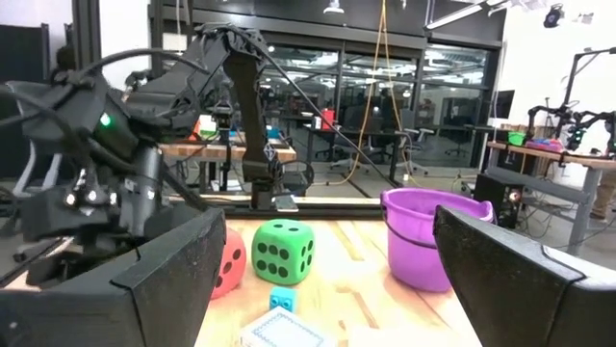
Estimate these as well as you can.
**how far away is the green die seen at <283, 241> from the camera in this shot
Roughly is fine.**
Roughly 0.46 m from the viewpoint.

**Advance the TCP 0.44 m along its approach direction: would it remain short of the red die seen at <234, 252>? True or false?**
false

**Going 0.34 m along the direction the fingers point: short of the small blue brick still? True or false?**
false

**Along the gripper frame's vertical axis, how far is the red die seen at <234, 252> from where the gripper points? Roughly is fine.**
For the arm to point straight at the red die seen at <234, 252>, its up/down shift in the gripper's frame is 0.21 m down.

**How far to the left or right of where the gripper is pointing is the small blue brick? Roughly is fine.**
I'd say 0.04 m to the left.

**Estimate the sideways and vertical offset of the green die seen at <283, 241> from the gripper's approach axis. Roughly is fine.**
Move 0.04 m to the left and 0.21 m down.

